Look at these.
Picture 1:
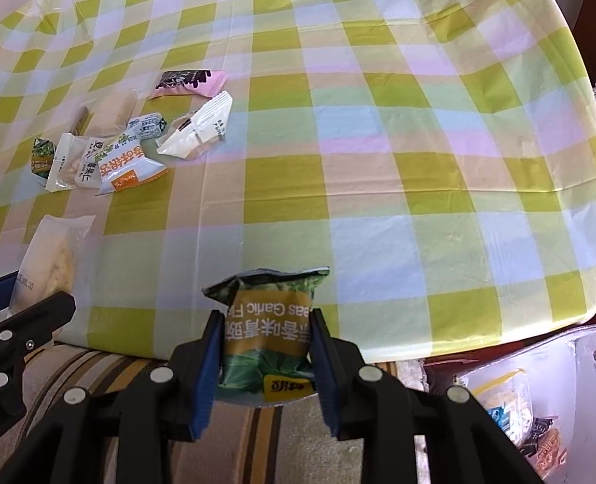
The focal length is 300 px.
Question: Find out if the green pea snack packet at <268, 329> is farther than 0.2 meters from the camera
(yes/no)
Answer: No.

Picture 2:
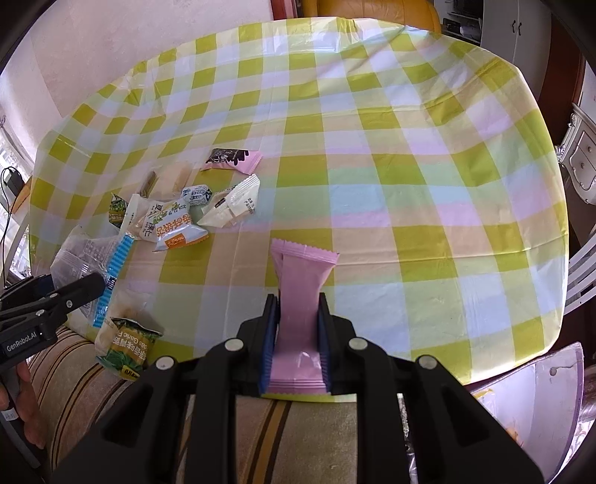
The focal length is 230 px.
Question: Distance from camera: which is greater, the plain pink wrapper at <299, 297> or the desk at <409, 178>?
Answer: desk

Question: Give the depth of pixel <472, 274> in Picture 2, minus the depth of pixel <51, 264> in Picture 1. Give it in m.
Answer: 0.049

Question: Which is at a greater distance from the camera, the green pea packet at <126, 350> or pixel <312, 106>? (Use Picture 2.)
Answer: pixel <312, 106>

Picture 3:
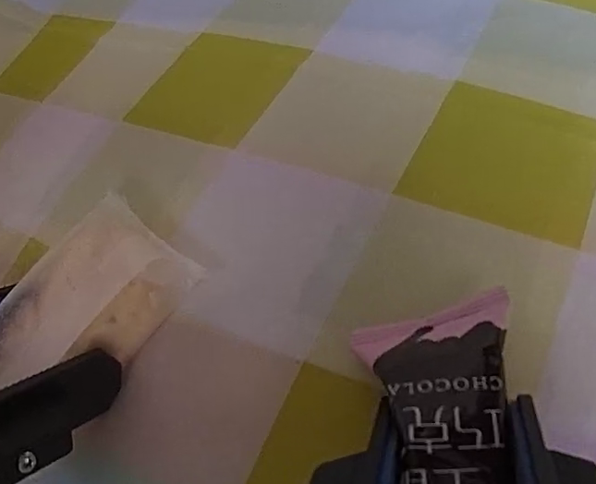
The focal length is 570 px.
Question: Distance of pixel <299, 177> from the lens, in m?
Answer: 0.178

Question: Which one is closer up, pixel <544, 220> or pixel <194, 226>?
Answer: pixel <544, 220>

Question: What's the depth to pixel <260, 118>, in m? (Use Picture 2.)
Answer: 0.338

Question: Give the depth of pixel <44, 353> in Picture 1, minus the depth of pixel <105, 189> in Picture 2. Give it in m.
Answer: -0.173

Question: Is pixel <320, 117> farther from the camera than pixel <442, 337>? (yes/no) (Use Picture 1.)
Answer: Yes.

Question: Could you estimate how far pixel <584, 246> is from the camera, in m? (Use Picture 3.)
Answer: 0.143

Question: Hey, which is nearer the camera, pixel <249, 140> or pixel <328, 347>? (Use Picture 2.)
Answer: pixel <328, 347>

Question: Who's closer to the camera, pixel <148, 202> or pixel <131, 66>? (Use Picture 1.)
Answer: pixel <148, 202>

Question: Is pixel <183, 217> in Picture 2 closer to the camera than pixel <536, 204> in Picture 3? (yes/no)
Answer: No.

